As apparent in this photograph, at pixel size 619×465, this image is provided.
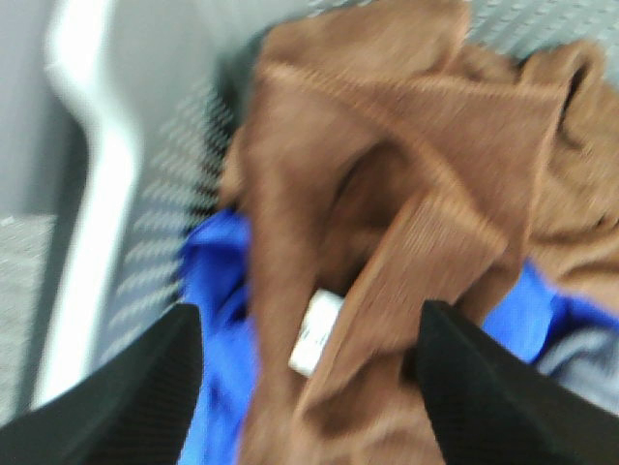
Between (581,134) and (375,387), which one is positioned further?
(581,134)

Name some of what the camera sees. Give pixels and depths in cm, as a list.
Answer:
- blue cloth (218, 281): 21.5 cm
- grey basket (165, 194): 17.4 cm
- towel (387, 165): 20.4 cm

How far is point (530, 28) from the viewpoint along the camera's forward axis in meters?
0.210

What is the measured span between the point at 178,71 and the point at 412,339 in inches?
4.95

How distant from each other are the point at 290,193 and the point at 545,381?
125mm

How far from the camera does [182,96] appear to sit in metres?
0.174

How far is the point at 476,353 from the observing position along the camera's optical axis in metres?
0.091

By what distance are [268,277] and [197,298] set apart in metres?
0.044

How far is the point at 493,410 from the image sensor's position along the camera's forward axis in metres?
0.079

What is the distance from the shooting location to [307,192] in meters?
0.197

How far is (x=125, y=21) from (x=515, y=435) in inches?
4.98

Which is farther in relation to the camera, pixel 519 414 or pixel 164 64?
pixel 164 64

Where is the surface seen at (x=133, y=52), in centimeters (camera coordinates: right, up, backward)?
(-4.8, 4.4, -13.4)

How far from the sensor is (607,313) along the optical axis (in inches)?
8.96

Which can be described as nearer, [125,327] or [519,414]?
[519,414]

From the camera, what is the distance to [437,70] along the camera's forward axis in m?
0.206

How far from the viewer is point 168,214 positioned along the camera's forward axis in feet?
0.593

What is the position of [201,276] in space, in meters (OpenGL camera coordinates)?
(-0.048, -0.029, -0.215)
